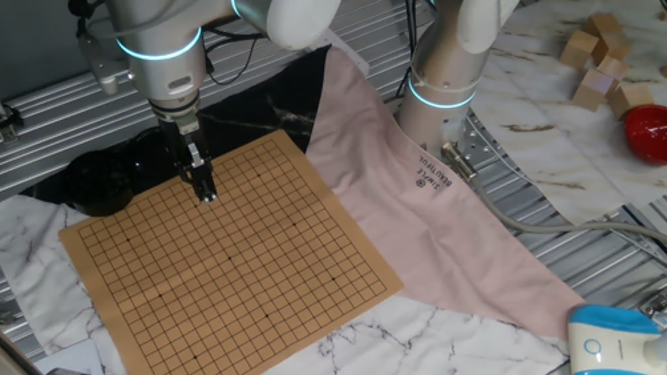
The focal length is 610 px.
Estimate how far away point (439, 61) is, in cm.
102.6
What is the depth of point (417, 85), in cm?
109.9
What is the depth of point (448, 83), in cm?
105.6
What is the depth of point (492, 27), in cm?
95.9
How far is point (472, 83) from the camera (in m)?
1.07
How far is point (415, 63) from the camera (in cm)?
108.2
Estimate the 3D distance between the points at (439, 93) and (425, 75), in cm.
4.2
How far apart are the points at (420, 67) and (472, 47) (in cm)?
10.6
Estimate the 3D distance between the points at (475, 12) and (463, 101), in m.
0.22
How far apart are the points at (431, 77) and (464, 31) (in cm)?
12.5
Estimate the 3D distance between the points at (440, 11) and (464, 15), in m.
0.06
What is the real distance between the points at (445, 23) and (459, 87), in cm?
13.3
